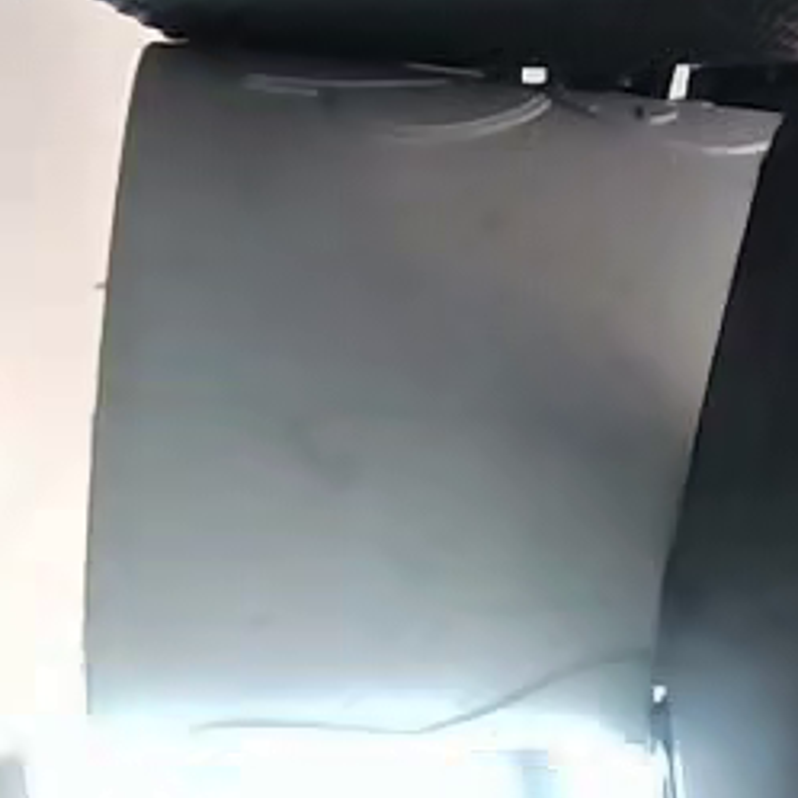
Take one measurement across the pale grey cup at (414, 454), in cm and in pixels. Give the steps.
Physical span ≈ 5.2 cm
Edge pixels: (385, 731), (455, 85)
Apparent span = √((455 − 385)² + (731 − 85)²) = 650 px
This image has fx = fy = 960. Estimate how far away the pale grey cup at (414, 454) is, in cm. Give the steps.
Distance from the camera = focal length × physical span / apparent span = 960 × 5.2 / 650 = 7.7 cm
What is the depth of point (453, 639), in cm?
7.6
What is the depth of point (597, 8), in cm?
6.5
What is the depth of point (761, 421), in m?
0.061
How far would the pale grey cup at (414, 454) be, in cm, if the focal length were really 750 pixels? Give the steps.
Distance from the camera = focal length × physical span / apparent span = 750 × 5.2 / 650 = 6.0 cm
